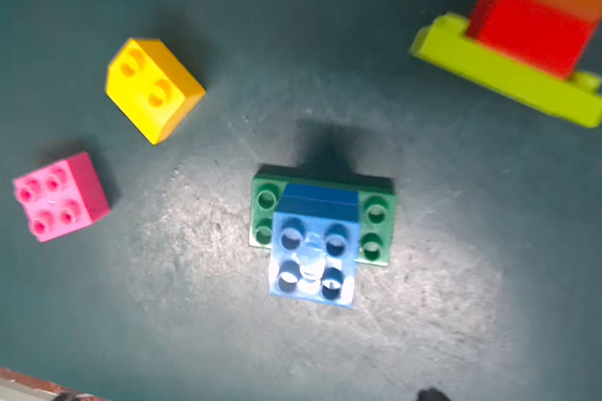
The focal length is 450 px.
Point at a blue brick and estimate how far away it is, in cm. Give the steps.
Location: (315, 226)
Endpoints: (272, 239), (357, 250)
Size in pixels = sqrt((357 - 272)^2 + (250 - 239)^2) = 86 px
Physical size ≈ 3.1 cm
Depth = focal length * physical size / size in pixels = 450 * 3.1 / 86 = 16.2 cm
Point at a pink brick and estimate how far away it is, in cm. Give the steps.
Location: (59, 193)
Endpoints: (26, 212), (99, 182)
Size in pixels = sqrt((99 - 26)^2 + (212 - 182)^2) = 79 px
Physical size ≈ 3.8 cm
Depth = focal length * physical size / size in pixels = 450 * 3.8 / 79 = 21.6 cm
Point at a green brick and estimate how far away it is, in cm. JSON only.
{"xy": [378, 201], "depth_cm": 19.6}
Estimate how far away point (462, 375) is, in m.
0.216
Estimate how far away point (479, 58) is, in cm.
15.8
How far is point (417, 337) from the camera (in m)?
0.217
